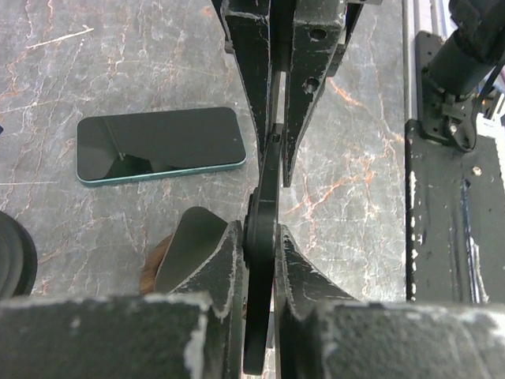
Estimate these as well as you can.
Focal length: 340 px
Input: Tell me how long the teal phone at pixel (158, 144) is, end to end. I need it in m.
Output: 0.145
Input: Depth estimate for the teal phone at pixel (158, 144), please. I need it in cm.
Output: 31.1
